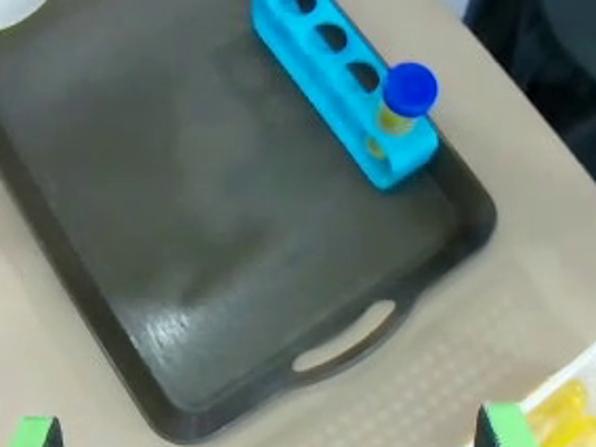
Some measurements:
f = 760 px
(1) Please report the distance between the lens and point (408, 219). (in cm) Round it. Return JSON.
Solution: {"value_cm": 55}
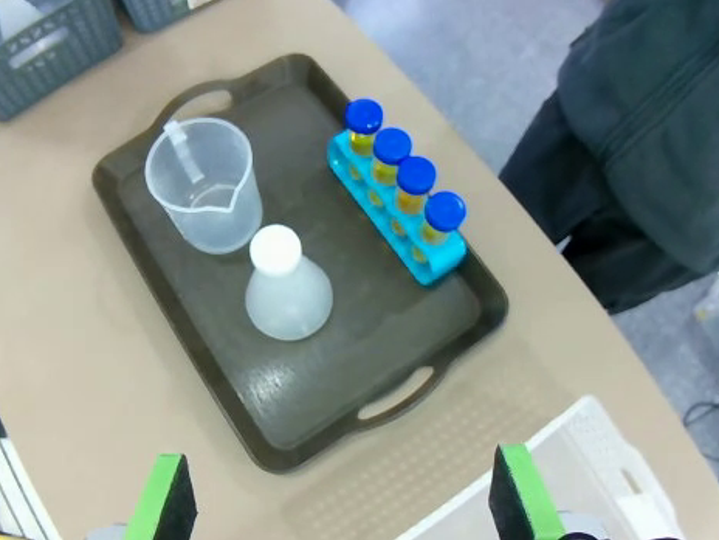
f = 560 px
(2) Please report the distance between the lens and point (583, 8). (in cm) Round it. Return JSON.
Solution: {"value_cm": 195}
